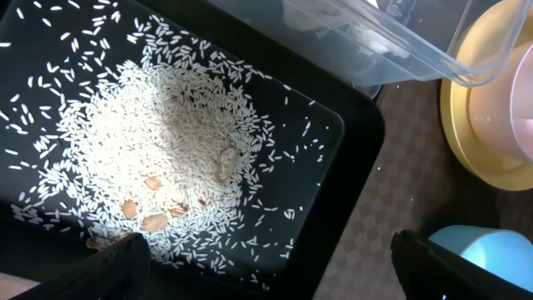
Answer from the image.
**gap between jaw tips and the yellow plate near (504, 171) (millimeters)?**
309

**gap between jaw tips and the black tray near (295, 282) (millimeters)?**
149

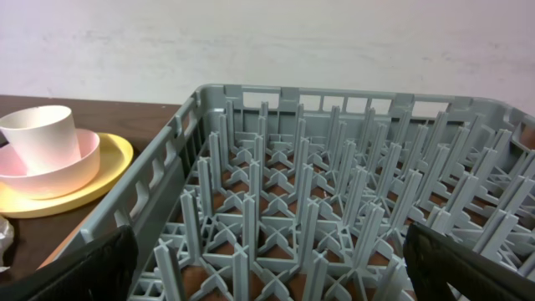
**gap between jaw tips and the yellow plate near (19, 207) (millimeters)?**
364

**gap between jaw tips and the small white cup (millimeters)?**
351

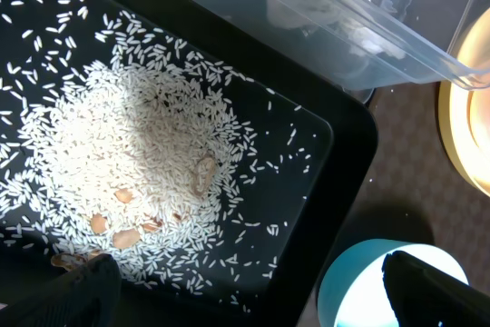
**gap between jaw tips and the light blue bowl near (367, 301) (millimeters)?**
209

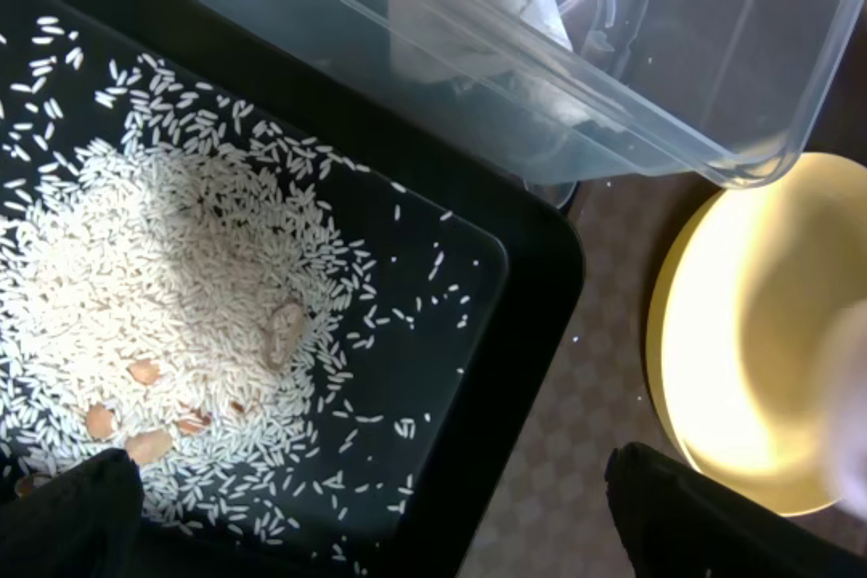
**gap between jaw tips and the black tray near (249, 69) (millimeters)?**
151

